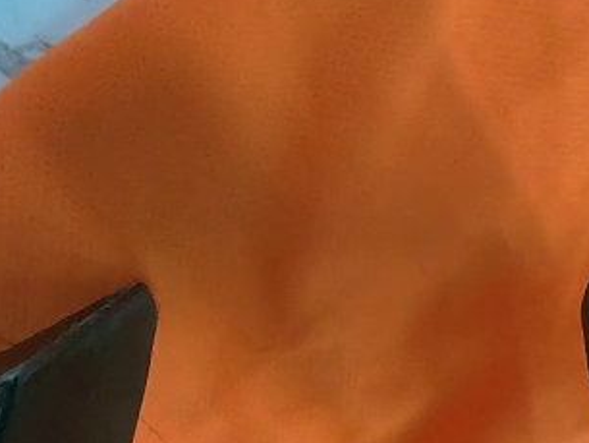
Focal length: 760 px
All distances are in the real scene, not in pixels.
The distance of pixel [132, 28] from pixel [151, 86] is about 1.0 centimetres.
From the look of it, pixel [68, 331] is 11.9 centimetres from the camera.
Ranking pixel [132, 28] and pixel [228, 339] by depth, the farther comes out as pixel [228, 339].
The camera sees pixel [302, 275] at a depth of 15.5 centimetres.
